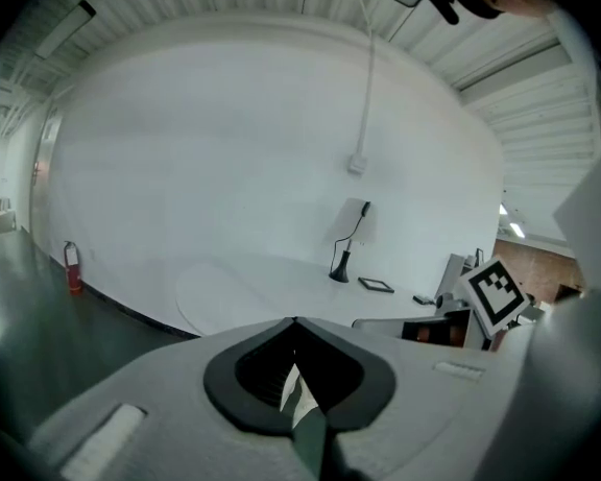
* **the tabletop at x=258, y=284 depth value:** 493 mm
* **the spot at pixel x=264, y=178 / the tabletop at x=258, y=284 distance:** 535 mm
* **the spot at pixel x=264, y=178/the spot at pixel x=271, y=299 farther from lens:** the spot at pixel x=264, y=178
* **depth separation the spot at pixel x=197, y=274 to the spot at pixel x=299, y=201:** 369 mm
